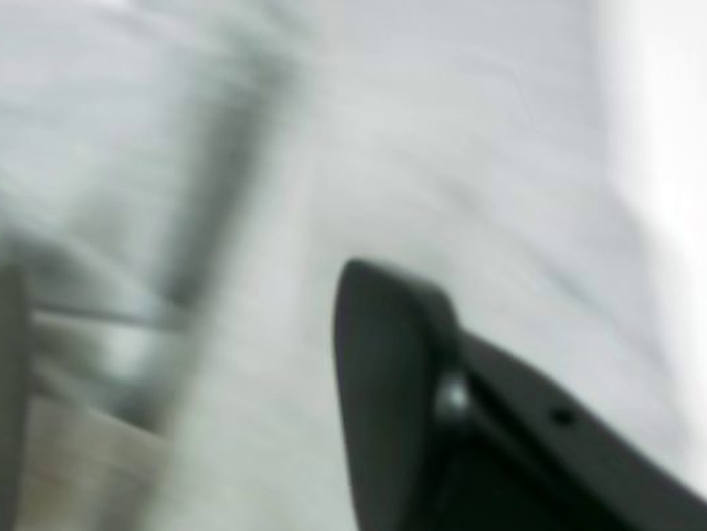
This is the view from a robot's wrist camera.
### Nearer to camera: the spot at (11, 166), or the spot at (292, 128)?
Of the spot at (11, 166) and the spot at (292, 128), the lower depth value goes to the spot at (11, 166).

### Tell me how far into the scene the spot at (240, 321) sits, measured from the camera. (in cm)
The spot at (240, 321) is at a depth of 21.7 centimetres.

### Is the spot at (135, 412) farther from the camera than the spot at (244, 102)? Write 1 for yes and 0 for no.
0

